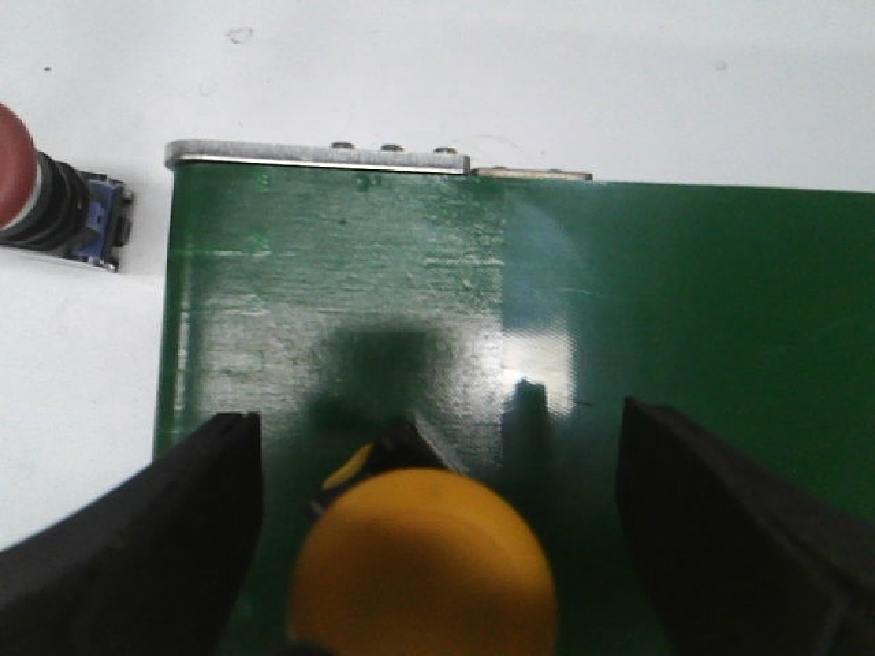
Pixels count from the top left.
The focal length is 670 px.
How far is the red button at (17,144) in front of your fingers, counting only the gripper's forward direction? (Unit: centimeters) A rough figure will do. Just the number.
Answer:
8
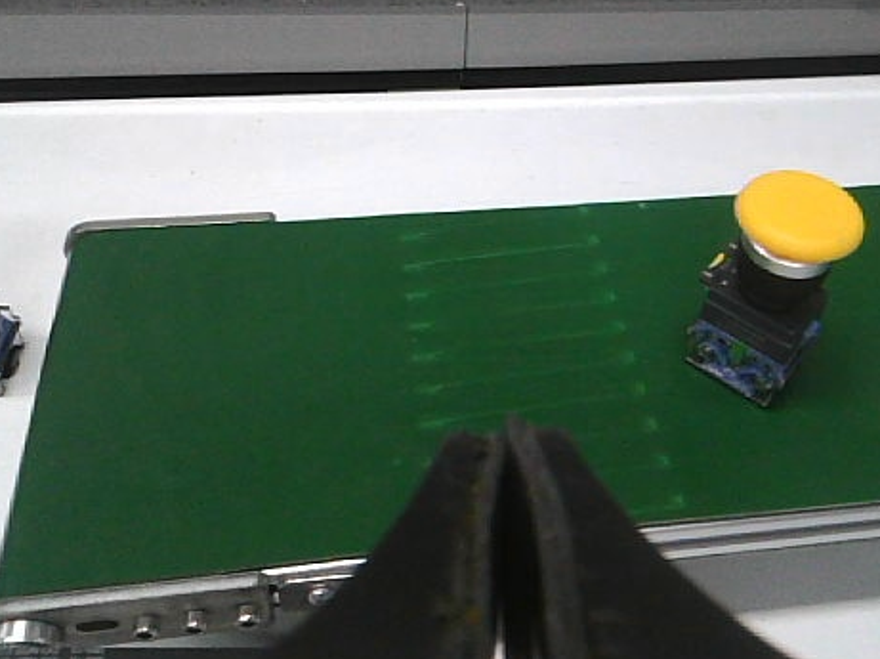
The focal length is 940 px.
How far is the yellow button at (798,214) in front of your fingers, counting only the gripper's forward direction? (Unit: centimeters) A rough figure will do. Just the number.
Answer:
18
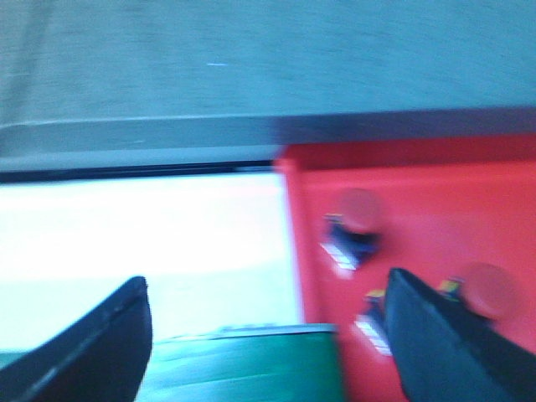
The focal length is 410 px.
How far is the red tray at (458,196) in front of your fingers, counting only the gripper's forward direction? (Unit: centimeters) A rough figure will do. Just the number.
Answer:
27
